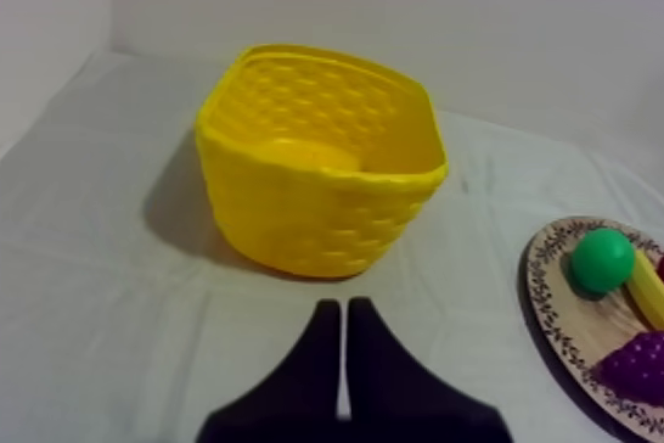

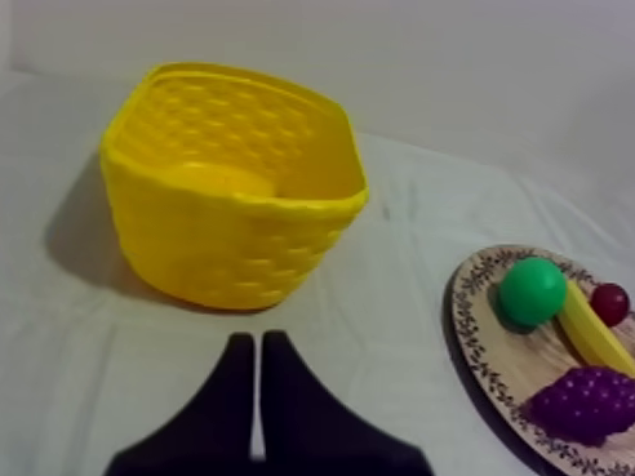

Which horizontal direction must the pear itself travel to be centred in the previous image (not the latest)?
Left

